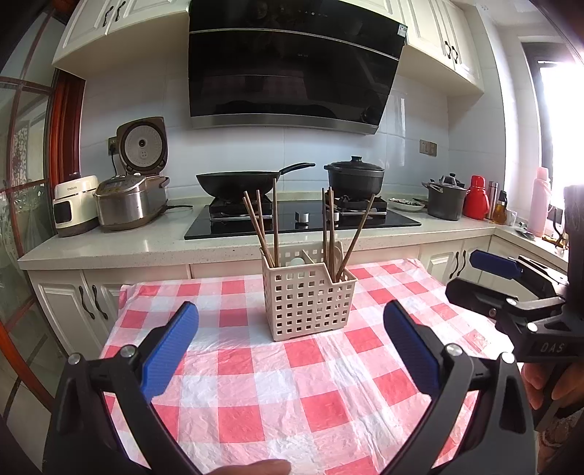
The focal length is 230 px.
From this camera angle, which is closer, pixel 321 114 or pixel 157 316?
pixel 157 316

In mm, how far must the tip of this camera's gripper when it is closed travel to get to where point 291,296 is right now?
215

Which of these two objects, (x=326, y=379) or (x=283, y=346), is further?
(x=283, y=346)

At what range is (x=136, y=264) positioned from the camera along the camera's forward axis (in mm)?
484

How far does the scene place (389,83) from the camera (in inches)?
31.74

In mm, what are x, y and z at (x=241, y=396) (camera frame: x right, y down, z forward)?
(-70, 218, 254)

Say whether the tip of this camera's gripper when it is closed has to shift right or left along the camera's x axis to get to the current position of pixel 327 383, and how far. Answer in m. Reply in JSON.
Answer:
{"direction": "right", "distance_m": 0.054}

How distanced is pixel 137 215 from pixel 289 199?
721 mm

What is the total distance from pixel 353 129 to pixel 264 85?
1.594ft

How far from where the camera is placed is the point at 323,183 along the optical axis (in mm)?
1163

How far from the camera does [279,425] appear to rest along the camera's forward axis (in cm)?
21.5

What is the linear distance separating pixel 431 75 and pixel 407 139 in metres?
0.47

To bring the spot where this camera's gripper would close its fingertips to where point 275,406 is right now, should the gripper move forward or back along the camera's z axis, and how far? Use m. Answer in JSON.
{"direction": "forward", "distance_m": 0.113}

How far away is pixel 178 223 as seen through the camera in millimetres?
720

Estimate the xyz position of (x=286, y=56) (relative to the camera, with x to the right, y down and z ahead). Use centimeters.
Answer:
(-1.9, -73.3, 67.6)

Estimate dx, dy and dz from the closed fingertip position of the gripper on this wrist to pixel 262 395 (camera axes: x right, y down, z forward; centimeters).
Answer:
(-4.0, 18.1, 13.0)

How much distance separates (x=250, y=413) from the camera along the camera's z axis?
23.0 centimetres

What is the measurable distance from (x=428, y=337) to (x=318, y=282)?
0.27 meters

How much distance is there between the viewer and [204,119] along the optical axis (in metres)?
0.83

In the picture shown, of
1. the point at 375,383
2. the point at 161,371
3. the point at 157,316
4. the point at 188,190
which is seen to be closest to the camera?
the point at 161,371

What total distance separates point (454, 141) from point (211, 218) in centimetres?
164.1

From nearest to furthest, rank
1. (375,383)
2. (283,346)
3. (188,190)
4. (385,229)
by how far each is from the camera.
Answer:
(375,383)
(283,346)
(385,229)
(188,190)

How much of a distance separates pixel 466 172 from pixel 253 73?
144.0 cm

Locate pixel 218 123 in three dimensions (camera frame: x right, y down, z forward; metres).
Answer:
(-0.318, -0.513, 0.862)

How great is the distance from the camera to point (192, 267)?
546 mm

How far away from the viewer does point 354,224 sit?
0.72m

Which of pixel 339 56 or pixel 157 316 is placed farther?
pixel 339 56
